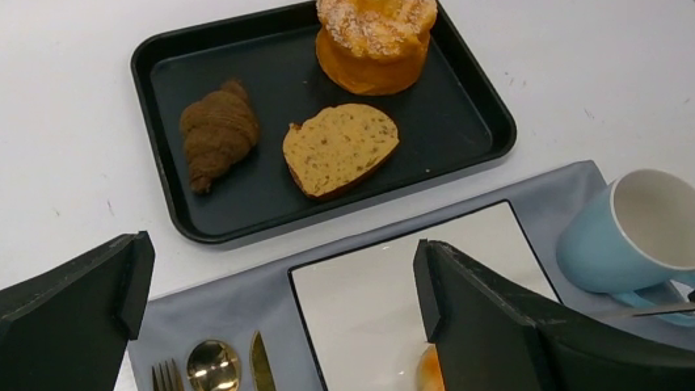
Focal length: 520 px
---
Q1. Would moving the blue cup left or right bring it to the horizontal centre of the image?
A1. left

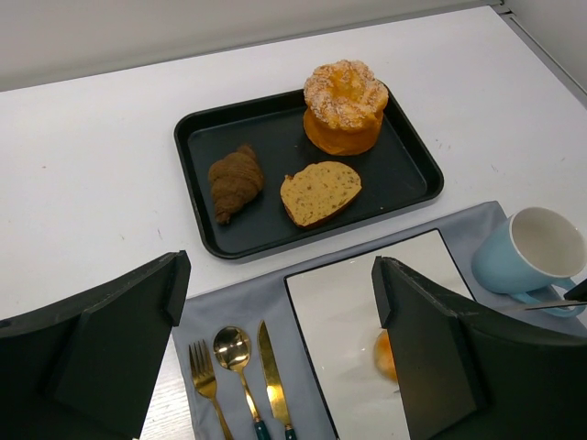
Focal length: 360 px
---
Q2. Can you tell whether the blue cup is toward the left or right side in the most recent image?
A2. right

